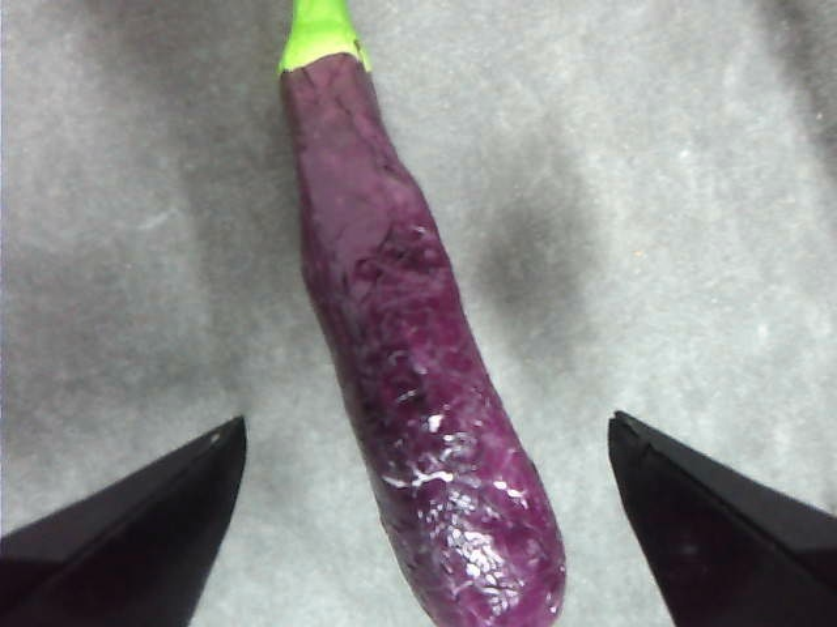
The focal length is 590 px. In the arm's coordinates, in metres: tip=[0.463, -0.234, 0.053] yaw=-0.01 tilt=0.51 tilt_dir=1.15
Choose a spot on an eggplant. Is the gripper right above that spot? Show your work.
Eggplant: pixel (412, 392)
Where the gripper would land: (428, 434)
Gap right in the picture ≈ -0.005 m
Gap up in the picture ≈ 0.010 m
Picture right, in the arm's axes = (cos(yaw), sin(yaw)) = (cos(-0.01), sin(-0.01)) = (1.000, -0.010)
Picture up, in the arm's axes = (-sin(yaw), cos(yaw)) = (0.010, 1.000)
Move = gap right × picture right + gap up × picture up = -0.005 × (1.000, -0.010) + 0.010 × (0.010, 1.000) = (-0.005, 0.010) m
New position = tip + move = (0.463, -0.234) + (-0.005, 0.010) = (0.458, -0.224) m
Length of the move = √((-0.005)² + 0.010²) = 0.011 m
Lined up (within 0.02 m)? 0.011 < 0.02, so yes
